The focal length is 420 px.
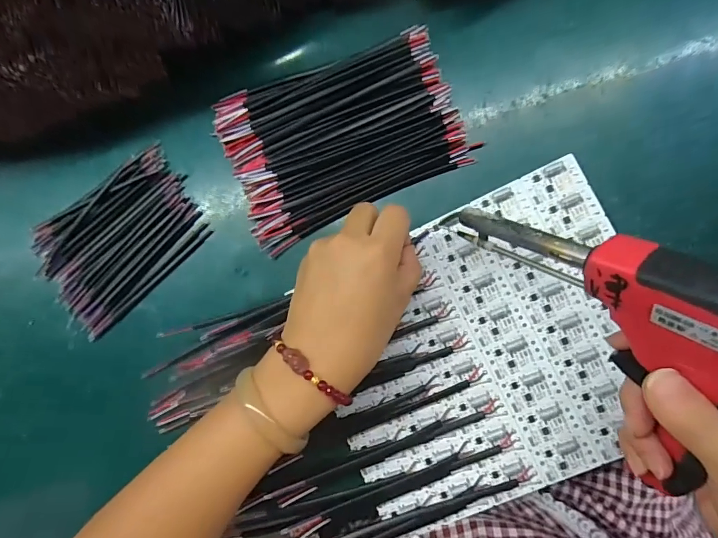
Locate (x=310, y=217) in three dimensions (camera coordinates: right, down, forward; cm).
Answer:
(-3.8, -4.1, 33.3)

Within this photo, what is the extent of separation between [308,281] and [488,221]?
116 mm

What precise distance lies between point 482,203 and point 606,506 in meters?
0.296

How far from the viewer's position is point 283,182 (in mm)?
335

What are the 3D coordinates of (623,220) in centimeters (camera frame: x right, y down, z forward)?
(18.8, -3.4, 29.8)

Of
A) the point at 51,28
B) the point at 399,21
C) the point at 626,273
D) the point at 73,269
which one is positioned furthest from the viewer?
the point at 73,269

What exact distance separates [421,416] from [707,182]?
10.34 inches

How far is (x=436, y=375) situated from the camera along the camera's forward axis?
312 mm

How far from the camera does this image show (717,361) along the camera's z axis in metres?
0.179

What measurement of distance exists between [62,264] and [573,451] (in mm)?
440

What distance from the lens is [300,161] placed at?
0.335 m

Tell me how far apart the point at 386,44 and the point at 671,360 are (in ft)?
0.896

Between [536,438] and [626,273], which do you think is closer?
[626,273]

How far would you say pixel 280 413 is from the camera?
244 millimetres

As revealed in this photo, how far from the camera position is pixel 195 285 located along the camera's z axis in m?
0.360

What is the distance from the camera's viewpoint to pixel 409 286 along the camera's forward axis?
0.280 m

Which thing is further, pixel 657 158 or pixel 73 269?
pixel 73 269

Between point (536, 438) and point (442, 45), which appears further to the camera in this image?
point (442, 45)

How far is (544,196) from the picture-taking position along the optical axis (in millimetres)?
306

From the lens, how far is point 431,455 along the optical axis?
0.309 metres

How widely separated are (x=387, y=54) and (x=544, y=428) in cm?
29.7

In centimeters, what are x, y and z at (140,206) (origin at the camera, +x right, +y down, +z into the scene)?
(-18.5, -5.3, 35.7)

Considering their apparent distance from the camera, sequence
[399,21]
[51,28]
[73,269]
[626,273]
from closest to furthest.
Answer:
[626,273], [51,28], [399,21], [73,269]
